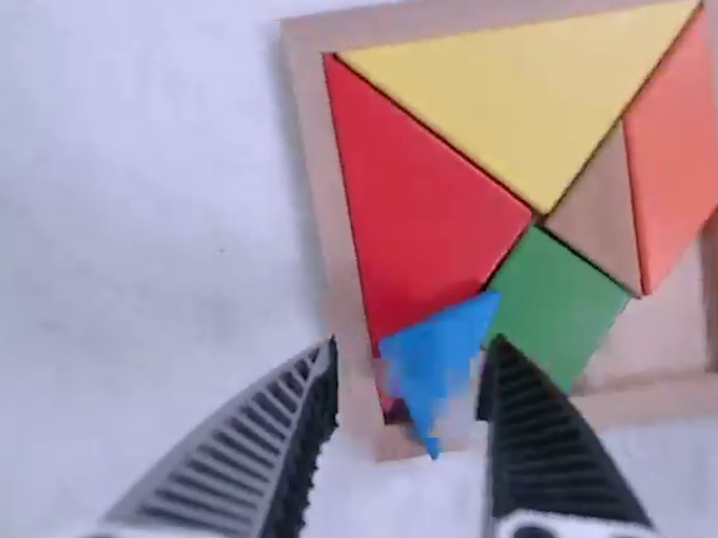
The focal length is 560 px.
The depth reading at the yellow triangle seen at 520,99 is 14.6 cm.
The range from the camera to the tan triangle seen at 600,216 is 14.9 cm.
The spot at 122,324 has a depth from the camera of 16.1 cm.
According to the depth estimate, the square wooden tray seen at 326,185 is 14.9 cm from the camera.
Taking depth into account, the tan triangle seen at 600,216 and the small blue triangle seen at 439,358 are 6.0 cm apart.
